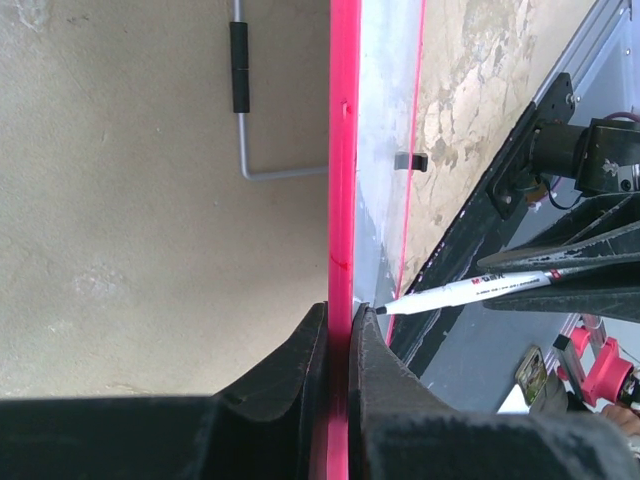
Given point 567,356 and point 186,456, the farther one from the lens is point 567,356.
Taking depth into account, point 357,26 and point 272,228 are 24.3 centimetres apart.
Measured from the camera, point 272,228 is 32.6 centimetres away.
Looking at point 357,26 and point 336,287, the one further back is point 336,287.
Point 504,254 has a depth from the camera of 19.2 centimetres.
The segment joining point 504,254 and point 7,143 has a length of 24.1 centimetres.
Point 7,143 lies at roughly 22.0 centimetres from the camera.
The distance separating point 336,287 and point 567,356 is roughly 92.9 centimetres.
